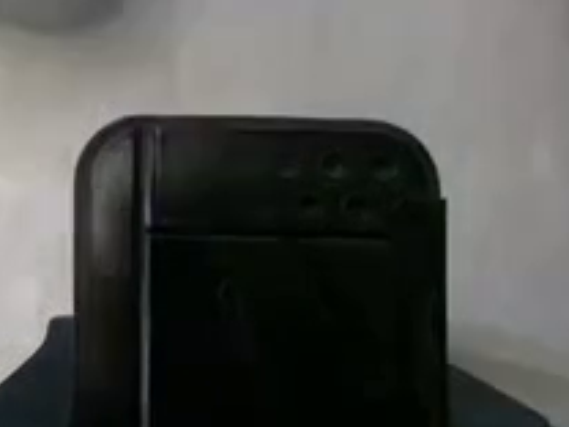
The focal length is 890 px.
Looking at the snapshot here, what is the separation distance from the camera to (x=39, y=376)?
8.4 centimetres

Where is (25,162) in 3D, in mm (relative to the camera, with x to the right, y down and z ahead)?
(-95, -19, 316)

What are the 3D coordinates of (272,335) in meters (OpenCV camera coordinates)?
(-0.001, 0.010, 0.074)

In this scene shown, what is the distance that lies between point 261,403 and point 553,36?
33.2cm

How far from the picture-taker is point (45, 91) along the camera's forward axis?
32.1 centimetres

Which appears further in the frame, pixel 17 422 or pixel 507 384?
pixel 507 384

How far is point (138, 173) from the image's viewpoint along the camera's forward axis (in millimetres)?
76

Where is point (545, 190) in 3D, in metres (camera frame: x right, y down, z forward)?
(0.099, -0.009, 0.366)

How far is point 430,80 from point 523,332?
0.336ft

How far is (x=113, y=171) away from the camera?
7.7 centimetres

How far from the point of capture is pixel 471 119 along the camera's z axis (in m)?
0.362

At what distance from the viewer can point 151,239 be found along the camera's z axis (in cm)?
7.4

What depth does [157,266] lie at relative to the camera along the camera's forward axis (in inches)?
2.88

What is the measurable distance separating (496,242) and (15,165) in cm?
18.5

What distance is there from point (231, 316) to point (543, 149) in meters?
0.314

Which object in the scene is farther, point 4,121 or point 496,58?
point 496,58

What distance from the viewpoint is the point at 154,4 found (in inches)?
13.20

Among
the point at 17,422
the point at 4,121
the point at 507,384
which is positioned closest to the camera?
the point at 17,422

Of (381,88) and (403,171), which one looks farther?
(381,88)

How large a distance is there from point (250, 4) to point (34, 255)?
12.7cm

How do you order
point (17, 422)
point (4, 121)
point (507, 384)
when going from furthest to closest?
point (507, 384) > point (4, 121) > point (17, 422)

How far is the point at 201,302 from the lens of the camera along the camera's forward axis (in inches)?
2.89

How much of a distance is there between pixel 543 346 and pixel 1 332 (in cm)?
20.4
